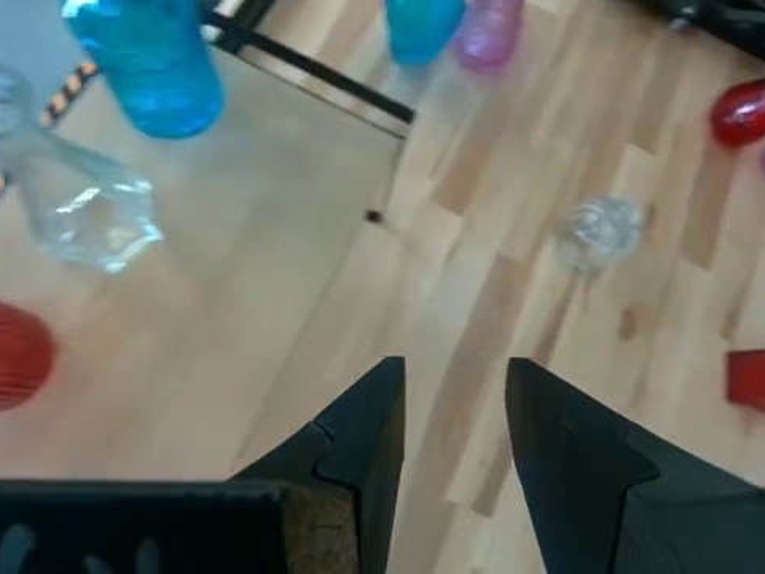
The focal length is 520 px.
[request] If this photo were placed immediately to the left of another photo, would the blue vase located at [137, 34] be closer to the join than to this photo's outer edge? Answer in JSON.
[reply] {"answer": "no"}
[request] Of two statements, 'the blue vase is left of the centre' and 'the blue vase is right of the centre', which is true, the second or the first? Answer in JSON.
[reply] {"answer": "the first"}
